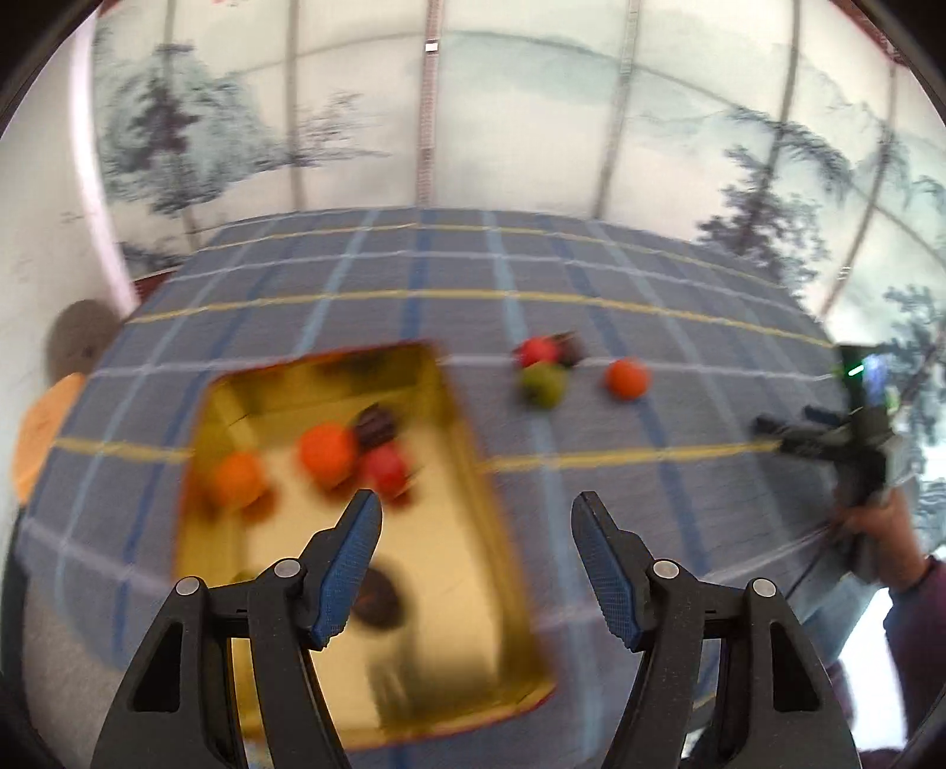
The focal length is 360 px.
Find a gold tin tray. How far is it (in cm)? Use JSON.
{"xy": [465, 663], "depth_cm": 15.8}
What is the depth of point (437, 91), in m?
0.65
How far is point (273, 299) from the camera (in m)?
0.37
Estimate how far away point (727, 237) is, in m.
0.84
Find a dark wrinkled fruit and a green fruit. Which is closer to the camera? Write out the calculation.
Dark wrinkled fruit: pixel (376, 428), depth ≈ 22.6 cm
Green fruit: pixel (543, 383), depth ≈ 26.6 cm
Comparison: 22.6 < 26.6
Answer: dark wrinkled fruit
